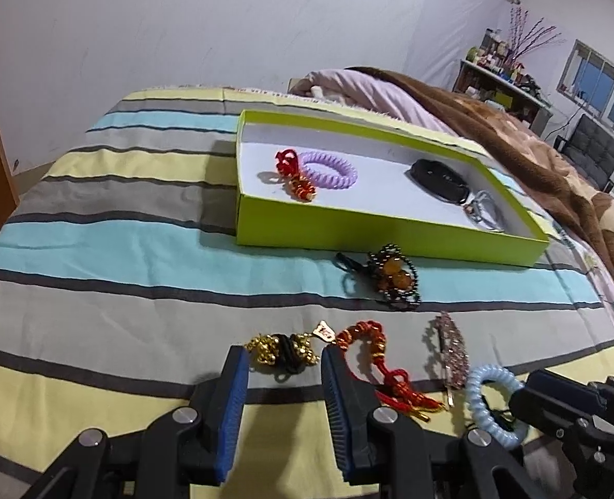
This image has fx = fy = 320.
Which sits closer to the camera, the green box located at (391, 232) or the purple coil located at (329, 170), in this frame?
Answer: The green box.
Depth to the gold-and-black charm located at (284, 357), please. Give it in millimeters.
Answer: 133 mm.
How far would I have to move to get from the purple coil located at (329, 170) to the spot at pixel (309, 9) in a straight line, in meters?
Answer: 1.325 m.
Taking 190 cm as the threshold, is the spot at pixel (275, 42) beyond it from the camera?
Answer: Nope.
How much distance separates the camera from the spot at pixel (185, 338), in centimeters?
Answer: 13.4 cm.
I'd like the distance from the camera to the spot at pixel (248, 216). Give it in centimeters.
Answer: 17.1 cm.
